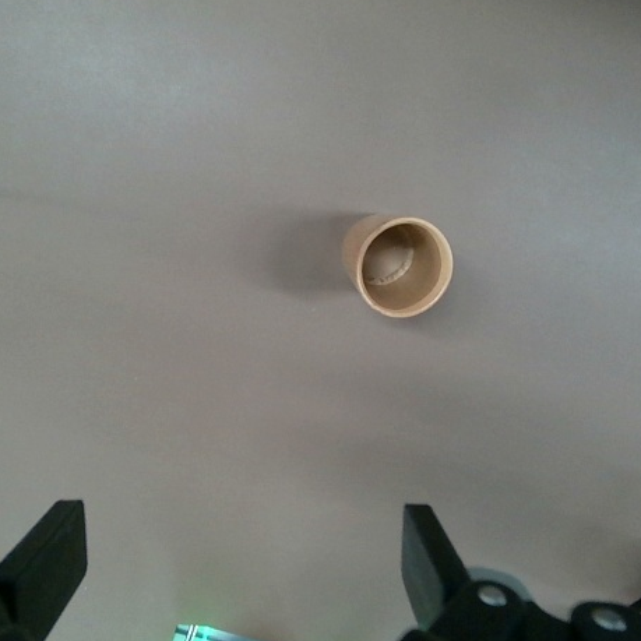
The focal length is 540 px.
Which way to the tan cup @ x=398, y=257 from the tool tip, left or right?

Right

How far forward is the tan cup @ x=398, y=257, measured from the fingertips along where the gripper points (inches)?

16.3 in

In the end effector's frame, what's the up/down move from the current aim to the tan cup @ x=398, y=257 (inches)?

Up: 3.0 in

